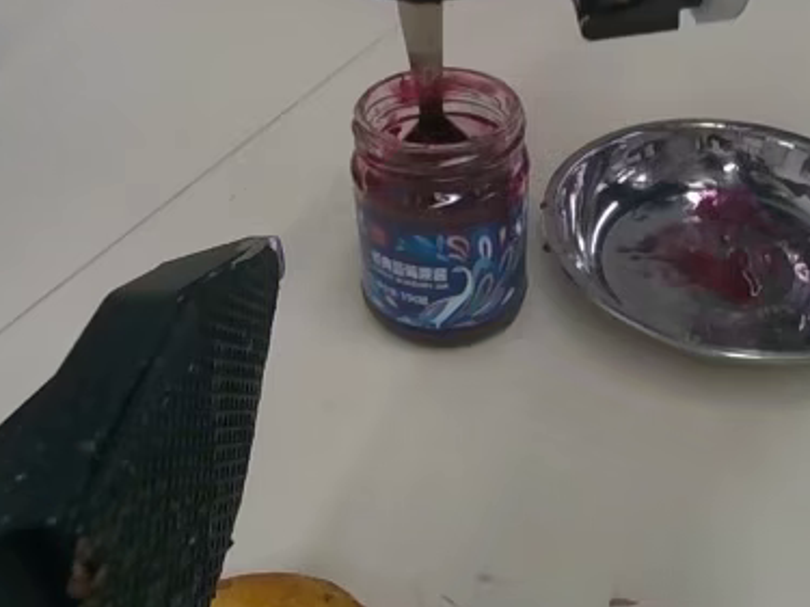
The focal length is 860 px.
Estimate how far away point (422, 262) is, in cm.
25.8
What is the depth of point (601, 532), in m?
0.23
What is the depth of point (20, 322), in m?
0.29
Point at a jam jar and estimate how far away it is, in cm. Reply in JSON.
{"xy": [441, 206], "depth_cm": 24.8}
